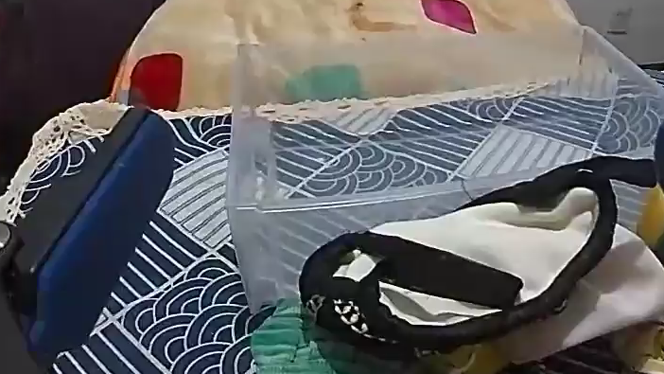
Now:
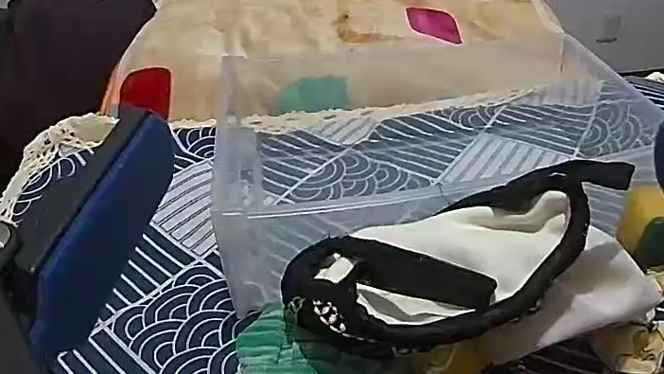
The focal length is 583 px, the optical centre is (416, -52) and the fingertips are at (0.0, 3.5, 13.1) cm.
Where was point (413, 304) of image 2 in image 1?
[437, 303]
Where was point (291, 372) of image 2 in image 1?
[308, 372]
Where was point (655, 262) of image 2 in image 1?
out of view
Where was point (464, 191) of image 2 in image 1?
[484, 186]
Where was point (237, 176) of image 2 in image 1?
[252, 167]
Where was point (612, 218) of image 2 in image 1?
[634, 215]
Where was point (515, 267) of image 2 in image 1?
[541, 266]
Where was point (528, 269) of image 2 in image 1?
[554, 268]
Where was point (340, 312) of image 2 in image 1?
[361, 312]
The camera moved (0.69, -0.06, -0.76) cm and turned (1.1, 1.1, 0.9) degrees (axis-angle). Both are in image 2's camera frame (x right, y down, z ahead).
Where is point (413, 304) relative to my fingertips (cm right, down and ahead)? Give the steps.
In image 1: (437, 303)
Lens distortion: too large to triangulate
Depth ≈ 18.5 cm
Right of the camera ≈ -0.1 cm
Down from the camera ≈ 13.0 cm
From the fingertips = (right, down, depth) − fingertips = (-0.1, 13.0, 18.5) − (0.0, 3.5, 13.1) = (-0.1, 9.5, 5.4) cm
Would the fingertips close on that exact spot? no
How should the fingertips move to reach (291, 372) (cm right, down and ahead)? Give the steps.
In image 1: (308, 372)
Lens distortion: too large to triangulate
Depth ≈ 17.1 cm
Right of the camera ≈ -4.6 cm
Down from the camera ≈ 15.8 cm
From the fingertips = (right, down, depth) − fingertips = (-4.6, 15.8, 17.1) − (0.0, 3.5, 13.1) = (-4.6, 12.3, 4.0) cm
Would the fingertips close on that exact spot? no
